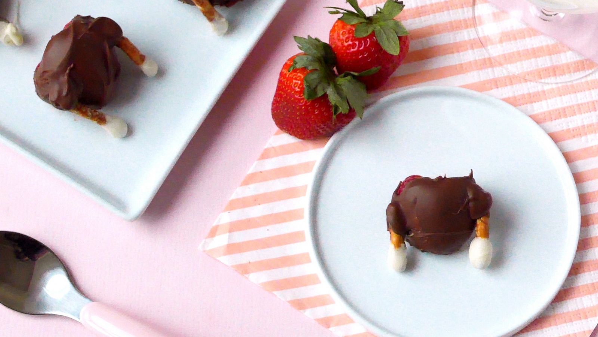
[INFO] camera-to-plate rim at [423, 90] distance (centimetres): 38.9
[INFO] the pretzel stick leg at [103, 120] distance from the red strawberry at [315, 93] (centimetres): 10.1
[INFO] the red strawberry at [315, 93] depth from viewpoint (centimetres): 36.4
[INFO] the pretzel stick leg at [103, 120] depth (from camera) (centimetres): 39.7
